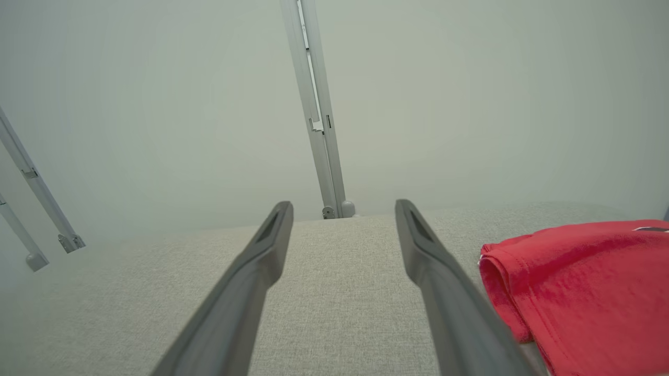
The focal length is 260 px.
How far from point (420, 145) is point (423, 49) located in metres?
0.235

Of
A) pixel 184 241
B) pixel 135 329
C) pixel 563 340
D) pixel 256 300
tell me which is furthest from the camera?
pixel 184 241

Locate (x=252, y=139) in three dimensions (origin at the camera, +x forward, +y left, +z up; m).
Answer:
(0.731, 0.233, 0.138)

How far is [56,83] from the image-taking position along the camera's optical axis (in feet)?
2.343

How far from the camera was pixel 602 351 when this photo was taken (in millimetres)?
160

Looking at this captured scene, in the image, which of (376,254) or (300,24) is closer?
(376,254)

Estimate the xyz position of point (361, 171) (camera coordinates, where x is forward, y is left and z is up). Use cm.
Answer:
(74.4, -8.1, 4.6)

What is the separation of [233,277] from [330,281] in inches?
9.69

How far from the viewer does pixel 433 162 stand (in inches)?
27.85

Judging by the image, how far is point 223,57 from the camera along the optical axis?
2.140 feet

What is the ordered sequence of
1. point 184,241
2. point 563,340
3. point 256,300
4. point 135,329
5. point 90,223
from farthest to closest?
point 90,223 > point 184,241 > point 135,329 > point 563,340 > point 256,300

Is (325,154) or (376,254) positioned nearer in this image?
(376,254)

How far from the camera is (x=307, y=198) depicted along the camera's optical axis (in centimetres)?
78.6

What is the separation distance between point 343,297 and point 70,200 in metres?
1.152

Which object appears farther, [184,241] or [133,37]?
[133,37]

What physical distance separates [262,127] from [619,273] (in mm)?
714

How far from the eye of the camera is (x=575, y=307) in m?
0.191

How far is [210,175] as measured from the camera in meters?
0.792

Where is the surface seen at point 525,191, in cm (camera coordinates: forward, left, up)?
(70.7, -53.4, -1.2)

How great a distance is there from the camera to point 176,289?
1.106ft

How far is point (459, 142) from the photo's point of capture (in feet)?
2.220

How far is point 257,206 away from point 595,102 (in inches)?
37.18

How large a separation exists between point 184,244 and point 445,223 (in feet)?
1.469
